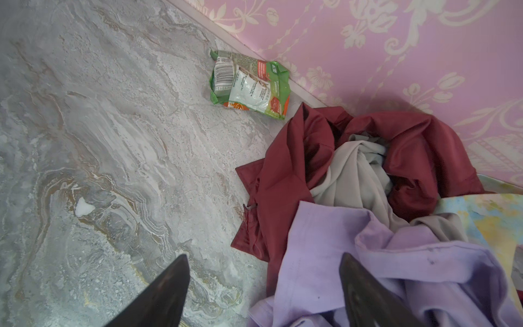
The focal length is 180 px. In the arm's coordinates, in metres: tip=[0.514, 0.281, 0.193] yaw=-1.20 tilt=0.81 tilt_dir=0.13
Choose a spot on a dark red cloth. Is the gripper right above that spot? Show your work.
Dark red cloth: at (427, 162)
Where the gripper would land: (230, 238)
Gap right in the picture ≈ 0.243 m
Gap up in the picture ≈ 0.087 m
Picture right, in the arm's axes = (cos(yaw), sin(yaw)) = (cos(-1.20), sin(-1.20)) = (0.362, -0.932)
Picture up, in the arm's axes = (-sin(yaw), cos(yaw)) = (0.932, 0.362)
Move = gap right × picture right + gap up × picture up = 0.243 × (0.362, -0.932) + 0.087 × (0.932, 0.362) = (0.169, -0.195) m
Goal = tip + move = (0.514, 0.281) + (0.169, -0.195) = (0.683, 0.086) m
Length of the move = √(0.169² + (-0.195)²) = 0.258 m
Lined up (within 0.02 m)? 0.258 ≥ 0.02, so no
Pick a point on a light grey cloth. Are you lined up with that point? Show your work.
Light grey cloth: at (356, 184)
Where the gripper would land: (230, 238)
Gap right in the picture ≈ 0.129 m
Gap up in the picture ≈ 0.056 m
Picture right, in the arm's axes = (cos(yaw), sin(yaw)) = (cos(-1.20), sin(-1.20)) = (0.362, -0.932)
Picture up, in the arm's axes = (-sin(yaw), cos(yaw)) = (0.932, 0.362)
Move = gap right × picture right + gap up × picture up = 0.129 × (0.362, -0.932) + 0.056 × (0.932, 0.362) = (0.099, -0.100) m
Goal = tip + move = (0.514, 0.281) + (0.099, -0.100) = (0.613, 0.181) m
Length of the move = √(0.099² + (-0.100)²) = 0.141 m
Lined up (within 0.02 m)? 0.141 ≥ 0.02, so no
